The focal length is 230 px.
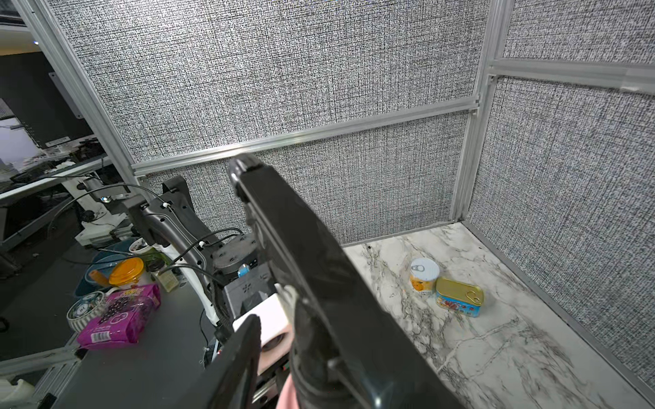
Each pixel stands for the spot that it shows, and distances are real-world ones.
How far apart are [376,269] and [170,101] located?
0.727 meters

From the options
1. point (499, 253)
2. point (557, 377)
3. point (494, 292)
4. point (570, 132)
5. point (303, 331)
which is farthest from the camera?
point (499, 253)

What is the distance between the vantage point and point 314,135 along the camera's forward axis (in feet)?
2.149

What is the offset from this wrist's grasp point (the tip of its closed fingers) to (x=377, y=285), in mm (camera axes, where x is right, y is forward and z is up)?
(172, 578, -188)

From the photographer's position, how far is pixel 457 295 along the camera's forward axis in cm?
56.0

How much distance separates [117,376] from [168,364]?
0.123 m

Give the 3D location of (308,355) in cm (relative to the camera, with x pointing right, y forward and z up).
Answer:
(-0.3, 6.8, -4.4)

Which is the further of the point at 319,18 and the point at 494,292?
the point at 494,292

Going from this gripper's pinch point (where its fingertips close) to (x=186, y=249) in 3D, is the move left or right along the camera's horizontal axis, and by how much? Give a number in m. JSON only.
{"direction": "left", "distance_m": 0.199}

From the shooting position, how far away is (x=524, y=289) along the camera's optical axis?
59.3 cm

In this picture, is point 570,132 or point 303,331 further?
point 570,132

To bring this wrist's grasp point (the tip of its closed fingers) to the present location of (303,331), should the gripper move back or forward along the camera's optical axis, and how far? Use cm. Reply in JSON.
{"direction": "back", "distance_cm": 2.5}

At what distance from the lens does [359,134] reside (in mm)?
682

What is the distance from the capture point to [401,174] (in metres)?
0.766

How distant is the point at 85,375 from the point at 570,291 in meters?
1.191

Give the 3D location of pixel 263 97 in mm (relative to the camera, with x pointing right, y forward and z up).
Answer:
(-148, 606, 249)

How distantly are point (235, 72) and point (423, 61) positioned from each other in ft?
1.617

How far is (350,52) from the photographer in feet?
1.906

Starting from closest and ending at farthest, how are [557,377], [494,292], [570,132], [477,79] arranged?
1. [557,377]
2. [570,132]
3. [494,292]
4. [477,79]

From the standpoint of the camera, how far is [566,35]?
449 mm

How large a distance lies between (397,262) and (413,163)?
1.009 feet

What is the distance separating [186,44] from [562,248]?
986 mm

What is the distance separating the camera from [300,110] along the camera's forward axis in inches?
24.86

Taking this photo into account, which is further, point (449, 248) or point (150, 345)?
point (449, 248)

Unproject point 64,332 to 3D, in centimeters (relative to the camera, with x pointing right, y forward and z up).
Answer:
(-76.7, 68.9, -37.9)

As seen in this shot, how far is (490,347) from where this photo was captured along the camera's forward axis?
504 mm

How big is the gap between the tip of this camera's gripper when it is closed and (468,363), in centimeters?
57.4
